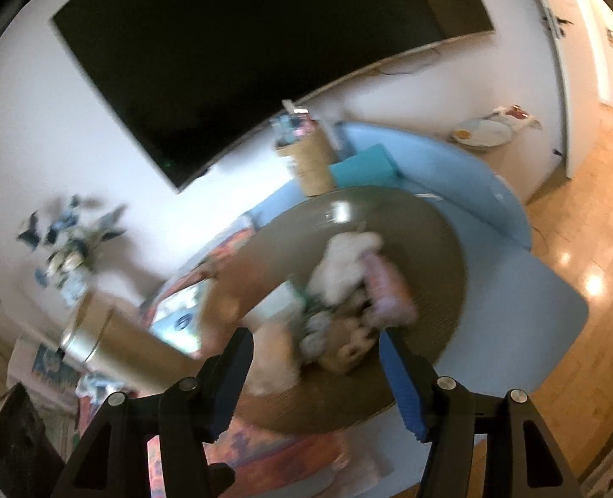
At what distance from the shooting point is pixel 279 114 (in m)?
0.461

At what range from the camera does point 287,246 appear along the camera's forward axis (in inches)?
14.67

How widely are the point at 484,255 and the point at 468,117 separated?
75.3 cm

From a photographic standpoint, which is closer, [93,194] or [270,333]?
[270,333]

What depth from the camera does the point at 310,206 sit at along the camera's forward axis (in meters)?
0.371

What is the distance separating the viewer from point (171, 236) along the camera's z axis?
61.8cm

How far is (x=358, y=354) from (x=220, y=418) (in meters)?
0.182

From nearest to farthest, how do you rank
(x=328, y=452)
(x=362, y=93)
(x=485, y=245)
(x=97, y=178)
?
(x=328, y=452) → (x=485, y=245) → (x=97, y=178) → (x=362, y=93)

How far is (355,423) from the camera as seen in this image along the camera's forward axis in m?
0.135

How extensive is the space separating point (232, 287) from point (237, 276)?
0.067 ft

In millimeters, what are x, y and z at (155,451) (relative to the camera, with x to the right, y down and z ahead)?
(-244, 315, 266)

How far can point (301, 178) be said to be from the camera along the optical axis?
1.571ft

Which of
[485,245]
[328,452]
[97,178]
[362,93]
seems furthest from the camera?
[362,93]

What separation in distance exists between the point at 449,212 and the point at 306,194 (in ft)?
0.927

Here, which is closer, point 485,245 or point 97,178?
point 485,245

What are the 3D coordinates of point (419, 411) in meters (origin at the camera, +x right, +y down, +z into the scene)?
(0.033, 0.047, 0.060)

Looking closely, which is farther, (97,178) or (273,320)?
(97,178)

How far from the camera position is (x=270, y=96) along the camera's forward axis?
1.440 ft

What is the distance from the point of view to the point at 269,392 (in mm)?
223

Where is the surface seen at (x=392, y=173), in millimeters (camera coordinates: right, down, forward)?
(149, -133, 428)

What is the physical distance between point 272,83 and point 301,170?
0.616ft

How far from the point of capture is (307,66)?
42.9cm

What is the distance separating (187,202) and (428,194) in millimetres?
536
